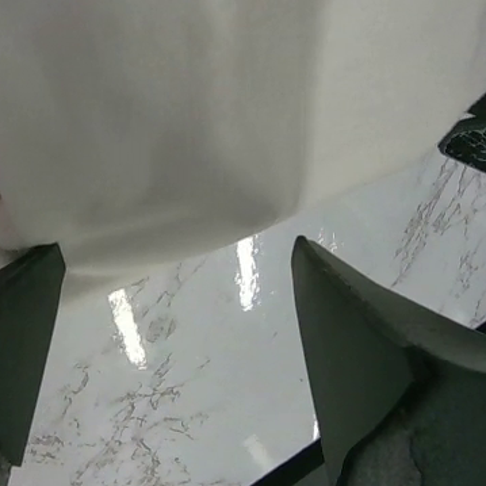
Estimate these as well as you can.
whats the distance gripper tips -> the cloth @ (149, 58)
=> 2.1 inches.
